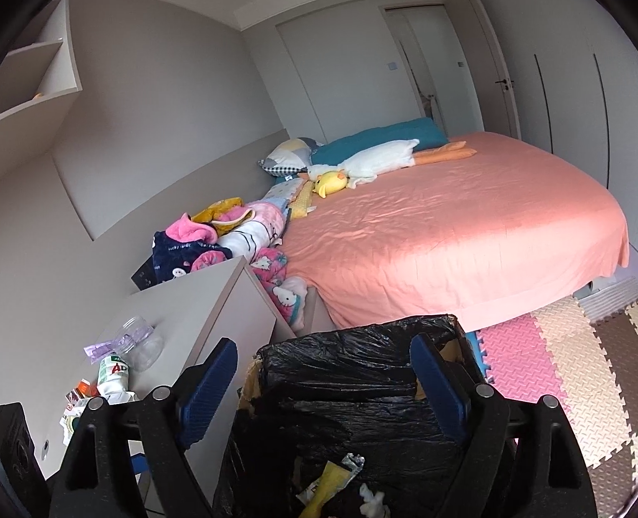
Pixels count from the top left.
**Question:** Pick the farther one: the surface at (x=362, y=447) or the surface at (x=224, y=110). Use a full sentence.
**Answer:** Between the surface at (x=362, y=447) and the surface at (x=224, y=110), the one lying at greater depth is the surface at (x=224, y=110).

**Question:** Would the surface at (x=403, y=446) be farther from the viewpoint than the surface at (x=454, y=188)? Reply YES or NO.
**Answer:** NO

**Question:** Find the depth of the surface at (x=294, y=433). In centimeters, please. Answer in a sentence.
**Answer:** The distance from the camera to the surface at (x=294, y=433) comes out to 37 centimetres.

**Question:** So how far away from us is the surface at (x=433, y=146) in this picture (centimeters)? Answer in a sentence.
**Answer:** The distance from the camera to the surface at (x=433, y=146) comes out to 153 centimetres.

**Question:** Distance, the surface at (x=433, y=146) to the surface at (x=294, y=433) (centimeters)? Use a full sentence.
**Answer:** A string stretched from the surface at (x=433, y=146) to the surface at (x=294, y=433) would measure 180 centimetres.

